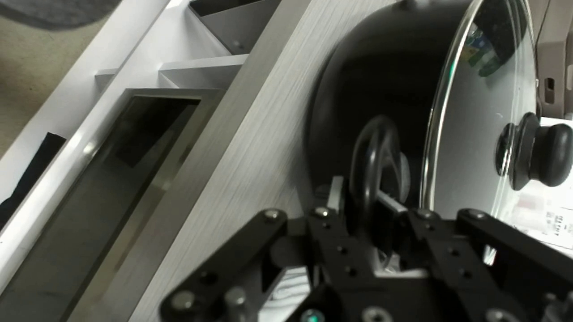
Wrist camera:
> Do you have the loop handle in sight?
yes
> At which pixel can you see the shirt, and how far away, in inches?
This photo doesn't show any shirt.
